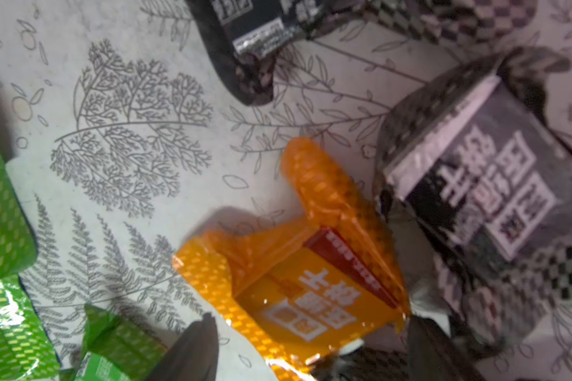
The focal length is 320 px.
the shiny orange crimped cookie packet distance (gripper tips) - 1.6 cm
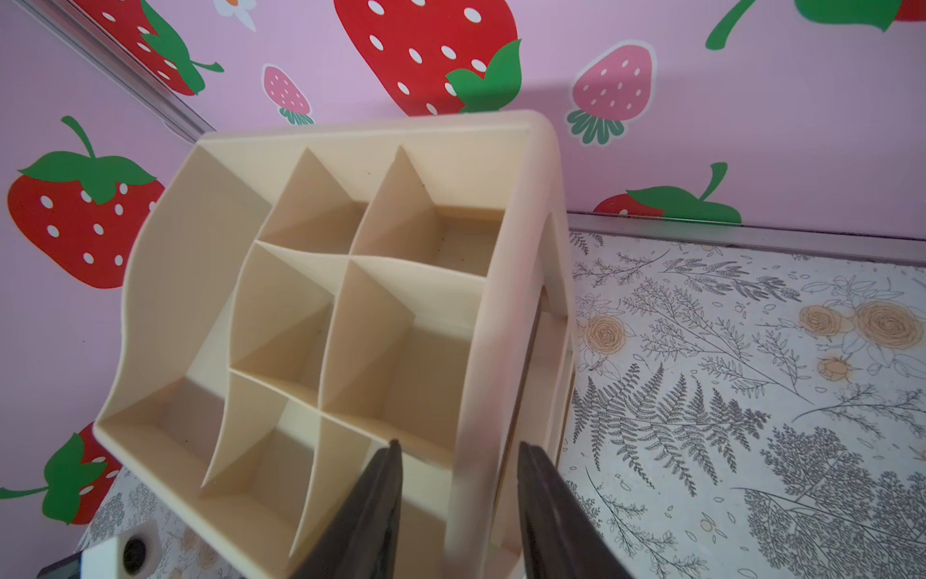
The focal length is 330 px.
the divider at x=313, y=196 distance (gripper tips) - 13.7 cm
